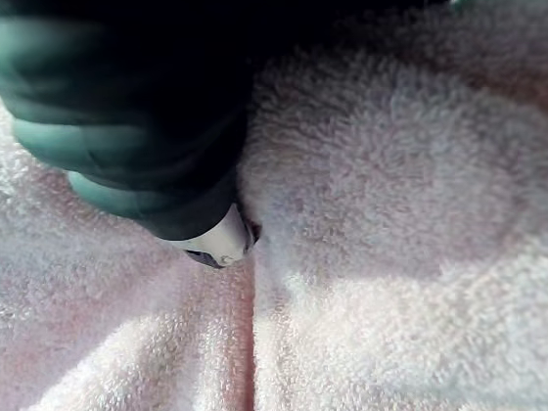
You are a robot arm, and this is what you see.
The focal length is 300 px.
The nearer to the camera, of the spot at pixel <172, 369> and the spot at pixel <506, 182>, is the spot at pixel <506, 182>.
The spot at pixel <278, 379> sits 9.2cm from the camera.
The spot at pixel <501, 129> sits 7.0cm from the camera.
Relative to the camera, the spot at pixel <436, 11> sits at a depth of 6.8cm.
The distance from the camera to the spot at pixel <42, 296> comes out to 9.2cm.
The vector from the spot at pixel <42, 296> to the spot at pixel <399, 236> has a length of 11.0cm.
